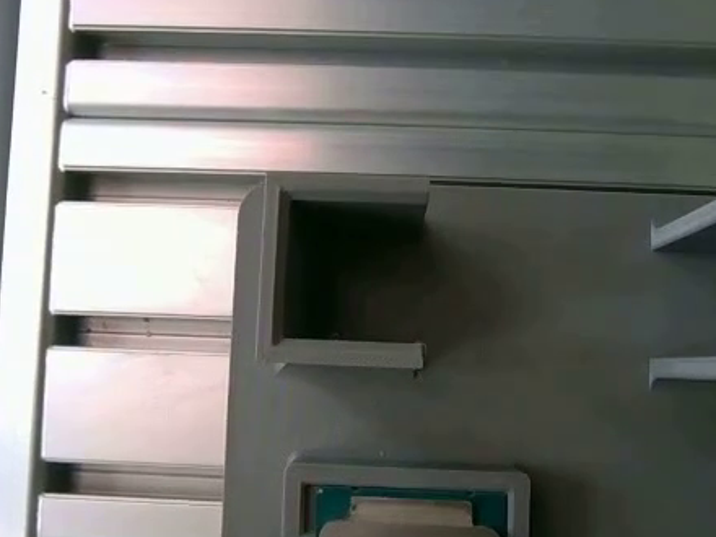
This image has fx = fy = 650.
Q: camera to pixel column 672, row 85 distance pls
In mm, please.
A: 180
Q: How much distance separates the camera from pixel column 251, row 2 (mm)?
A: 186
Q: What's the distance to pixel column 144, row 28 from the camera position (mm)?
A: 187
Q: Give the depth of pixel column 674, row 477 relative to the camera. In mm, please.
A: 157
